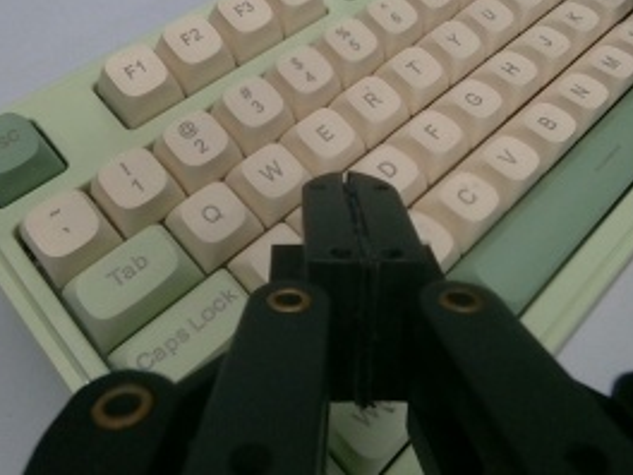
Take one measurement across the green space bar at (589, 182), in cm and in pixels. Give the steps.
True size ~ 1.7 cm
Endpoints: (564, 158), (612, 205)
Size in pixels = sqrt((612 - 564)**2 + (205 - 158)**2) = 67 px
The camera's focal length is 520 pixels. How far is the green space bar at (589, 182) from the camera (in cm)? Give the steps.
Depth = focal length * true size / size in pixels = 520 * 1.7 / 67 = 13.2 cm
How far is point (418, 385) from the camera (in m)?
0.07
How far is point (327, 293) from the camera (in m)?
0.07
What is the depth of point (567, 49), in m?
0.17
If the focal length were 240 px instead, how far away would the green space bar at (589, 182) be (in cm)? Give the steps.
Depth = focal length * true size / size in pixels = 240 * 1.7 / 67 = 6.1 cm
